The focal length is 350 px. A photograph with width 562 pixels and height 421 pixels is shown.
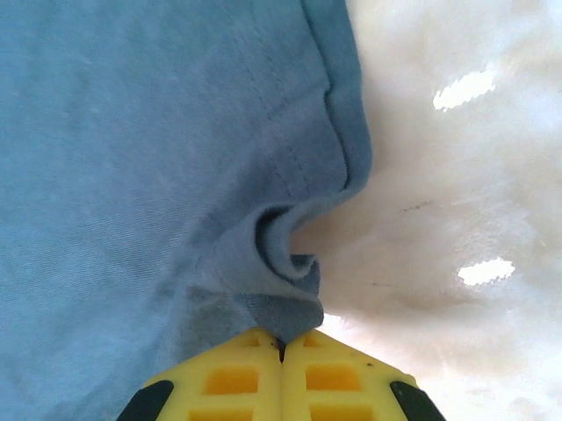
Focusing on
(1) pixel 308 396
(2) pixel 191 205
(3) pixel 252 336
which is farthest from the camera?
(2) pixel 191 205

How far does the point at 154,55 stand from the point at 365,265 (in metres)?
0.084

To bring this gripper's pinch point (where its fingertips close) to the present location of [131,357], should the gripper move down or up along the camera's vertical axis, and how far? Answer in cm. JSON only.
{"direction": "down", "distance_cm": 1.8}

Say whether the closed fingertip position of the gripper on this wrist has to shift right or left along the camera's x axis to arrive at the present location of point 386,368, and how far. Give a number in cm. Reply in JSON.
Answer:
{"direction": "right", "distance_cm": 2.0}

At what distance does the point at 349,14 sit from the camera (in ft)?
0.272

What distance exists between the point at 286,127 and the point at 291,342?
0.054m

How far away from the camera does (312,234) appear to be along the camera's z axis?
0.099 metres

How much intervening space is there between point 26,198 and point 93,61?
56 millimetres

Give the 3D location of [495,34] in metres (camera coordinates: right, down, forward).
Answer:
(0.048, -0.041, 0.077)

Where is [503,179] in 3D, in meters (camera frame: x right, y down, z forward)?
(0.055, -0.009, 0.084)

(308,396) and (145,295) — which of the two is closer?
(308,396)

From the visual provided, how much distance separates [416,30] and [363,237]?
53 millimetres

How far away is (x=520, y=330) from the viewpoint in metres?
0.093

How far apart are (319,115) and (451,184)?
3.8 cm

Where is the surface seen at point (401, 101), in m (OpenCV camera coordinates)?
(0.030, -0.028, 0.085)

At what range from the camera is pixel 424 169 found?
0.088 m

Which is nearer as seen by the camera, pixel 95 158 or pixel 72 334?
pixel 95 158

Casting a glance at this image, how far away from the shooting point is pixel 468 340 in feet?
0.317

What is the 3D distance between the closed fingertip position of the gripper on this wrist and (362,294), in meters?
0.027

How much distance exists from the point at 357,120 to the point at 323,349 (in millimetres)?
56

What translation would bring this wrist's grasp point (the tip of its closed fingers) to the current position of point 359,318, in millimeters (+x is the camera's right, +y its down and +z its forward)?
(23, -4, 9)

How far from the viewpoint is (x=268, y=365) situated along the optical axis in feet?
0.228

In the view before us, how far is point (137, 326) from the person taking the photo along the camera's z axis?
0.404 ft

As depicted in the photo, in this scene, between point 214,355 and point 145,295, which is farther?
point 145,295

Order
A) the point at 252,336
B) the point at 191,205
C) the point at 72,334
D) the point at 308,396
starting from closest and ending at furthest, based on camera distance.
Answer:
the point at 308,396
the point at 252,336
the point at 191,205
the point at 72,334

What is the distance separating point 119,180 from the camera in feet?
0.361

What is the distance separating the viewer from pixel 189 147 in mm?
101
